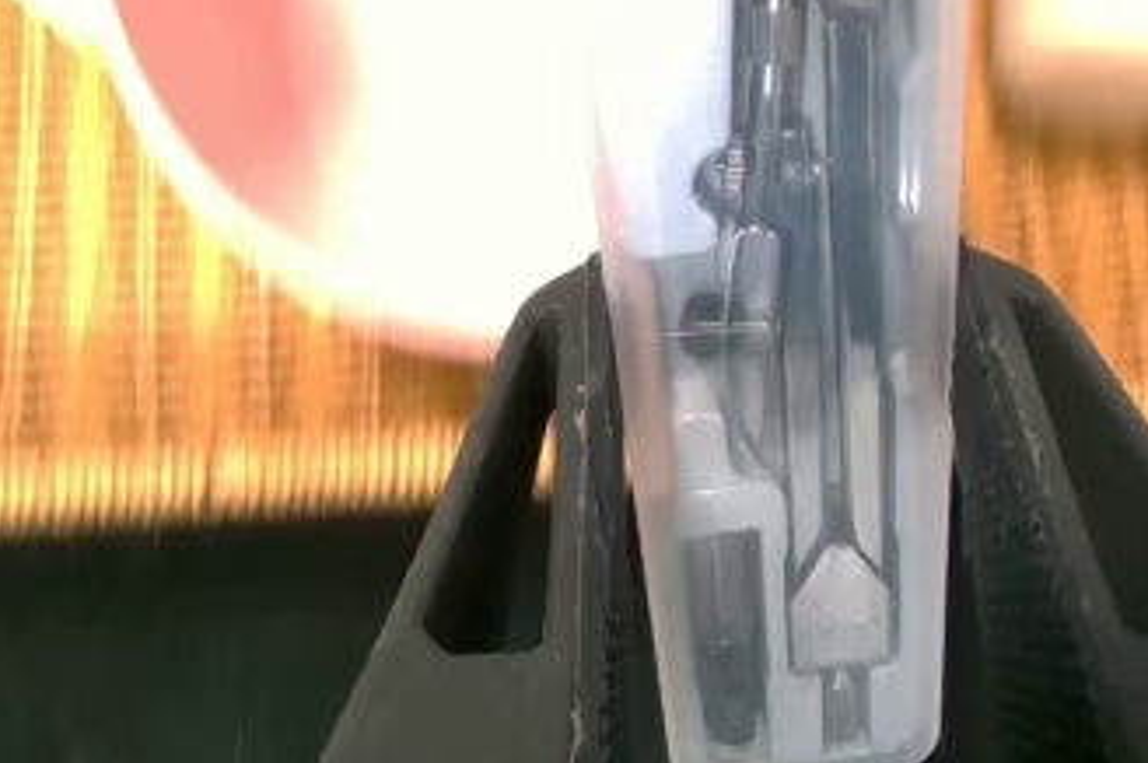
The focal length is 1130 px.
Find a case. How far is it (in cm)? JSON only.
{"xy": [792, 61], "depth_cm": 10.2}
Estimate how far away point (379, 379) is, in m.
0.285
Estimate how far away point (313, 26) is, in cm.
26.1
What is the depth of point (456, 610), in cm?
8.5
